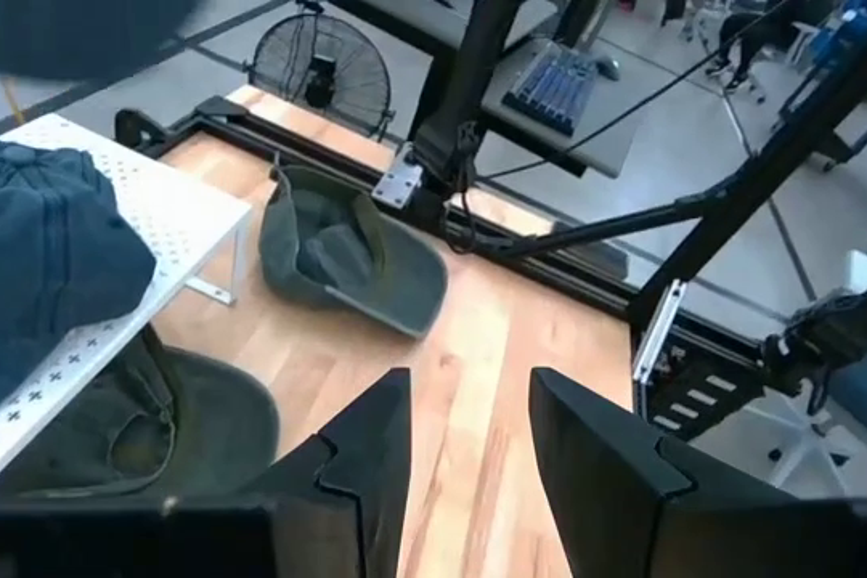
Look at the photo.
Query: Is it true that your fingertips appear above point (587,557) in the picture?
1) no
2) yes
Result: 2) yes
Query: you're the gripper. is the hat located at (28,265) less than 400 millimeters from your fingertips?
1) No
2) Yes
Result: 2) Yes
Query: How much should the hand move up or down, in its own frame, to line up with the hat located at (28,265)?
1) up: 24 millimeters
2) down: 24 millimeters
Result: 2) down: 24 millimeters
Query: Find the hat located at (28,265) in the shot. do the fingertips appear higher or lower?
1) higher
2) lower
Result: 2) lower
